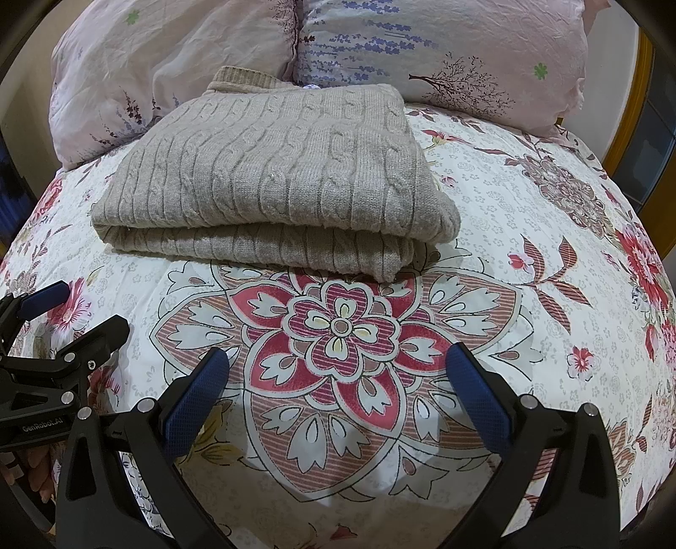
Tell me the distance from the camera to point <541, 250>. 140mm.
I need to know which is nearer the camera, point <489, 226> or point <399, 131>. Point <399, 131>.
What's the range from the camera to point <189, 86>? 227mm.
Given 59mm, is point <314, 312> nearer the camera than that? Answer yes or no. No.
